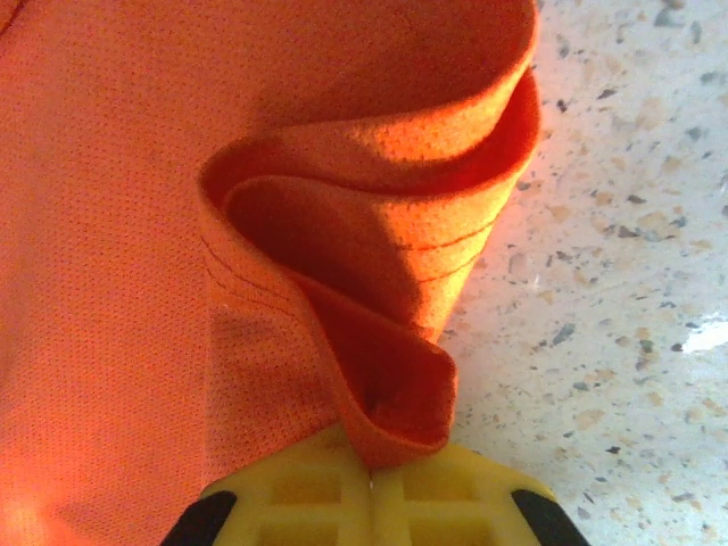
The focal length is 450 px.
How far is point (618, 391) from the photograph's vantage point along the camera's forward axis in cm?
7.5

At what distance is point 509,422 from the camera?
3.29 inches

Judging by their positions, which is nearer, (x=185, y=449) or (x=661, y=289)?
(x=661, y=289)

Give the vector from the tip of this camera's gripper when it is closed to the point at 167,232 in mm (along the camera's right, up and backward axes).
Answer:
(-43, 44, -1)

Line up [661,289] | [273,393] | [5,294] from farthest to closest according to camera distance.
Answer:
1. [5,294]
2. [273,393]
3. [661,289]

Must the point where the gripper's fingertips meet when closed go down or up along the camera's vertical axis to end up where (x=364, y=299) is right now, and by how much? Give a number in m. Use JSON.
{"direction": "up", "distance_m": 0.030}

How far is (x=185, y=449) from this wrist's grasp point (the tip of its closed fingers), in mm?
53

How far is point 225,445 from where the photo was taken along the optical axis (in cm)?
9.6

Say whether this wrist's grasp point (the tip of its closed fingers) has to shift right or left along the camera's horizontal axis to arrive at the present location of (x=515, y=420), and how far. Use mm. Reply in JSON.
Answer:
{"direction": "right", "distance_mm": 27}

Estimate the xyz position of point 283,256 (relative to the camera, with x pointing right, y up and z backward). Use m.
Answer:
(-0.016, 0.004, -0.086)

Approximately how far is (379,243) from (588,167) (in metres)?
0.03

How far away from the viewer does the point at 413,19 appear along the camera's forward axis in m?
0.07

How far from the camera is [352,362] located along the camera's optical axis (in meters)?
0.08

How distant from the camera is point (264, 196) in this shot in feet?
0.27

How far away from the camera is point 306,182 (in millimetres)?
77

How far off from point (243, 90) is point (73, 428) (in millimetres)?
105

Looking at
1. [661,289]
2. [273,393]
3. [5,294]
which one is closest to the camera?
[661,289]

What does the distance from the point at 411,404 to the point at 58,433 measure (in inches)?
4.18

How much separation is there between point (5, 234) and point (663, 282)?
0.463ft

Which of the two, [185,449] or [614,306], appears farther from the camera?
[185,449]

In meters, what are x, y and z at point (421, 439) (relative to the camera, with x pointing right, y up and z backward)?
(0.009, -0.028, -0.076)

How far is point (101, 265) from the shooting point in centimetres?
10.1

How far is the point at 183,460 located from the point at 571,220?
0.11 metres

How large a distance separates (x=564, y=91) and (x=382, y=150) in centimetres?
2.8

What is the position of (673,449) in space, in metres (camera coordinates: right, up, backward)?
(0.052, -0.029, -0.075)

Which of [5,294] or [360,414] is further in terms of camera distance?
[5,294]

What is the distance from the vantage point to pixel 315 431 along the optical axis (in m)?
0.09
